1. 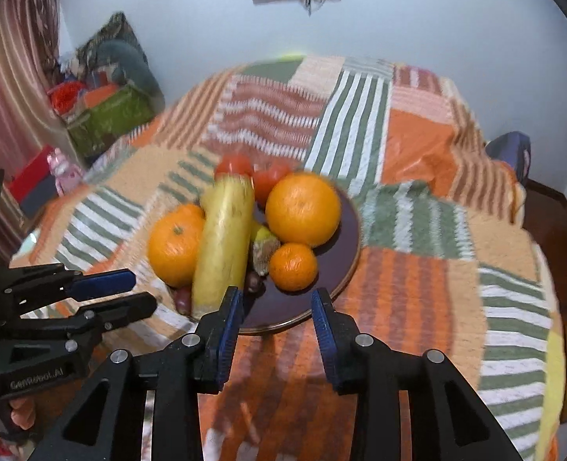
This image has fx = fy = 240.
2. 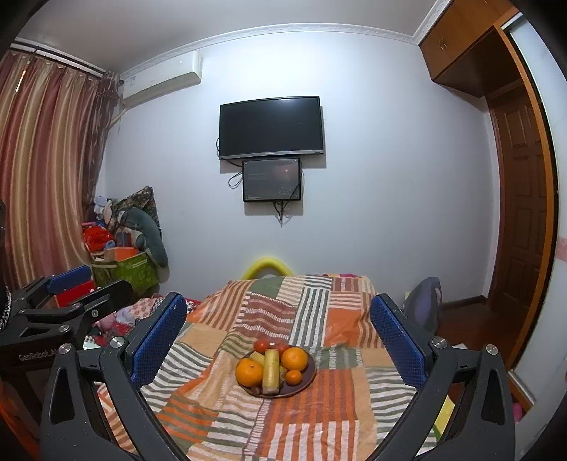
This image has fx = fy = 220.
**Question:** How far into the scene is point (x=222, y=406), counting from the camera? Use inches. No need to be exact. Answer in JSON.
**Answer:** {"answer_in": 13}

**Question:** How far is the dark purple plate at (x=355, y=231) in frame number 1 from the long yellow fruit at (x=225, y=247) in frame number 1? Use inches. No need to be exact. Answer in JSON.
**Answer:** {"answer_in": 4}

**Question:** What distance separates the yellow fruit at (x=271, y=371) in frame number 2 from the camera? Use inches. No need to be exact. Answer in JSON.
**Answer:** {"answer_in": 16}

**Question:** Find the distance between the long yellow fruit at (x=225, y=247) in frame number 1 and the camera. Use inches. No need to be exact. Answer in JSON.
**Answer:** {"answer_in": 6}

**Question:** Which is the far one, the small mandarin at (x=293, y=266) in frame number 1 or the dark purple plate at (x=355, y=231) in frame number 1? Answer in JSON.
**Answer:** {"answer": "dark purple plate"}

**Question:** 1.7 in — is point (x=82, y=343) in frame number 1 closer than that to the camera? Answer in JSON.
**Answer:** {"answer": false}

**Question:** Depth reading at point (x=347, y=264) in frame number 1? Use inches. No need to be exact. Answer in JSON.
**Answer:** {"answer_in": 7}

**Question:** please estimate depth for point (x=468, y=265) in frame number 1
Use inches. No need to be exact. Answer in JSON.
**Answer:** {"answer_in": 7}

